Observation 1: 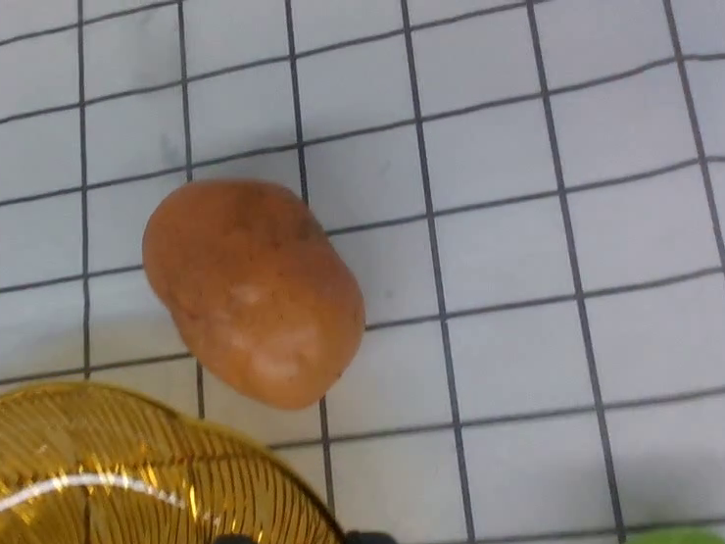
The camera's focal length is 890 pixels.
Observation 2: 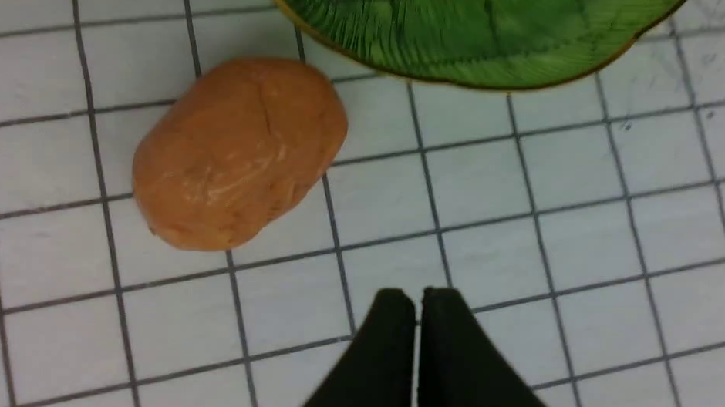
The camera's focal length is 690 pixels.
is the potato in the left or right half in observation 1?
left
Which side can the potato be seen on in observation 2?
left
